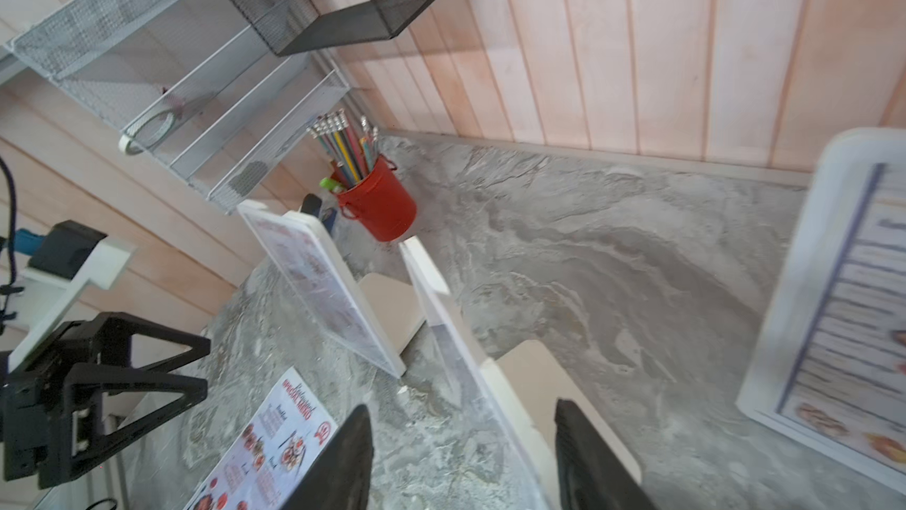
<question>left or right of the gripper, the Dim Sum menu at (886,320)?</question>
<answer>right</answer>
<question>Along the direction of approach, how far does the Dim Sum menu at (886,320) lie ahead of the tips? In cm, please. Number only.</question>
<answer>8.5</answer>
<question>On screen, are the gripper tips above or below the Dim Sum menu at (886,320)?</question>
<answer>below</answer>
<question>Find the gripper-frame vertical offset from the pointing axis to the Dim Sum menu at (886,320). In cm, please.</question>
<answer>down 4.0</answer>
